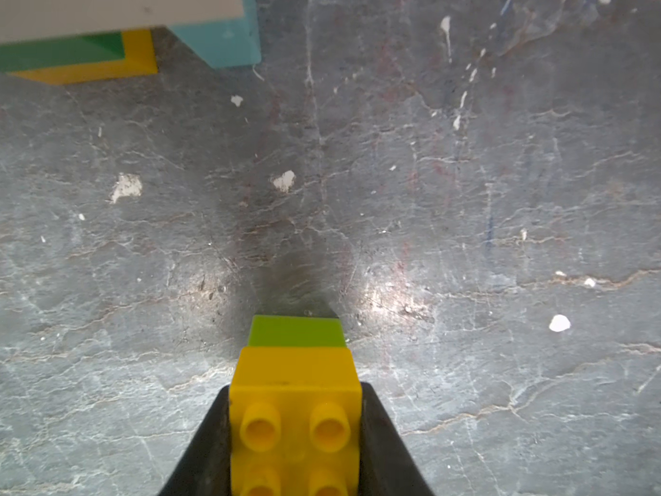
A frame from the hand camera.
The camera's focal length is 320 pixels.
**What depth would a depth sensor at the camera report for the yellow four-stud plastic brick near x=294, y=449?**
8 centimetres

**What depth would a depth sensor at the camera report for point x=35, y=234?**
10 centimetres

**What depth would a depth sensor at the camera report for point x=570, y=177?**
11 centimetres

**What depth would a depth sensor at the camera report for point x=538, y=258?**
12 centimetres

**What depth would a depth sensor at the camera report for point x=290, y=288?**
11 centimetres

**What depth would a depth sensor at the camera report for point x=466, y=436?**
14 centimetres

